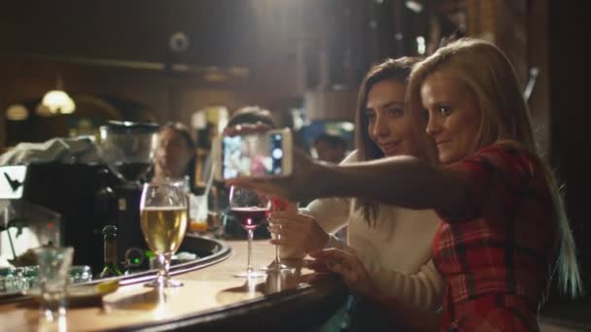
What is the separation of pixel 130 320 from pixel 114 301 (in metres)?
0.20

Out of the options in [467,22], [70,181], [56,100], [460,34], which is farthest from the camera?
[56,100]

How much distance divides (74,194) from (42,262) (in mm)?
1049

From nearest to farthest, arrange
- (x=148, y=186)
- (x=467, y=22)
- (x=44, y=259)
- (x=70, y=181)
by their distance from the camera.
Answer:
1. (x=44, y=259)
2. (x=148, y=186)
3. (x=70, y=181)
4. (x=467, y=22)

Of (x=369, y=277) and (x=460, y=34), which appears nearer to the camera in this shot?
(x=369, y=277)

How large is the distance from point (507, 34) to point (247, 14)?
22.5 feet

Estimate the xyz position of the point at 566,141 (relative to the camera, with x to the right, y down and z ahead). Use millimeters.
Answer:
(2427, -222, 5551)

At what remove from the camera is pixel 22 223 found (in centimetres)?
202

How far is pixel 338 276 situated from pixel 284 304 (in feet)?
1.09

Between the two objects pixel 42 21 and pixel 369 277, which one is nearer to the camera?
pixel 369 277

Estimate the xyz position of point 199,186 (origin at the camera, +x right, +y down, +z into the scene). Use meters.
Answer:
(-0.63, 0.14, 4.07)

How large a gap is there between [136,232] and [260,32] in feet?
35.1

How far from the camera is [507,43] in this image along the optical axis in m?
6.46

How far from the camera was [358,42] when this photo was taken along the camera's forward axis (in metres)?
7.78

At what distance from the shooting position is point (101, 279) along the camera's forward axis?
1.52 metres

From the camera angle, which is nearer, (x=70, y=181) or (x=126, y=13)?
(x=70, y=181)

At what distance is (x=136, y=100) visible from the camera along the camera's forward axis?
11.1 m

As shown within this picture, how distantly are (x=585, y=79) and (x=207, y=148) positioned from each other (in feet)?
25.3

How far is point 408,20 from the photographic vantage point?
6.82 metres

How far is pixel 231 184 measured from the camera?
38.7 inches

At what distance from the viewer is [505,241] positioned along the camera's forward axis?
1.19 m

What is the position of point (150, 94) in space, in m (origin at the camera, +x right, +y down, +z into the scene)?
(-2.64, -1.30, 11.26)

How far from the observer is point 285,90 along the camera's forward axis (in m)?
12.9
